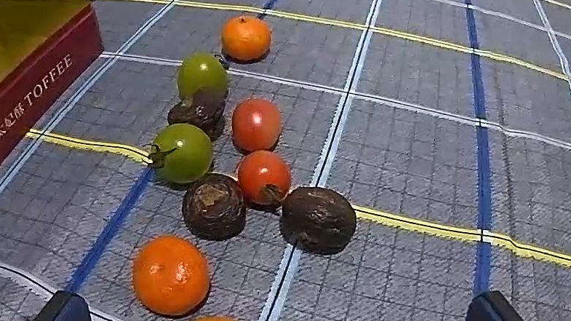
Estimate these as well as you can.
Q: Toward the green fruit @ (181, 149): must the dark fruit @ (318, 222) shift left or right in the frame?
(a) right (b) left
A: b
Q: Quick check: is the green fruit @ (181, 149) more than 6 centimetres wide?
(a) No (b) Yes
A: a
Q: Is the dark fruit @ (318, 222) located up or down from the green fruit @ (181, 149), as seen in the picture?
(a) up (b) down
A: b
Q: Which vertical direction in the frame gets the dark fruit @ (318, 222) over to the shiny red tomato @ (254, 120)?
(a) up (b) down
A: a
